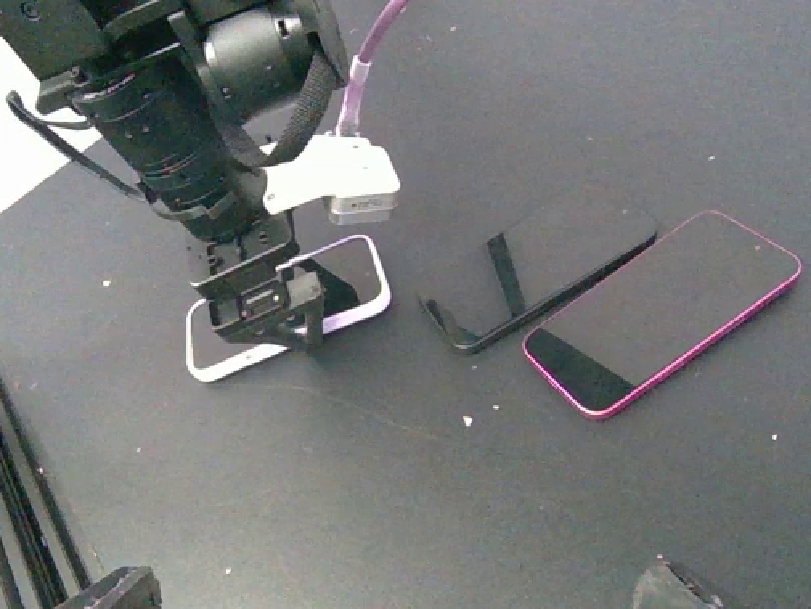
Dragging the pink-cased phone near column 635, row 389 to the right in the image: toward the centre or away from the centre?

away from the centre

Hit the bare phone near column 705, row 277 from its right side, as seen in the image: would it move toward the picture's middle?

yes

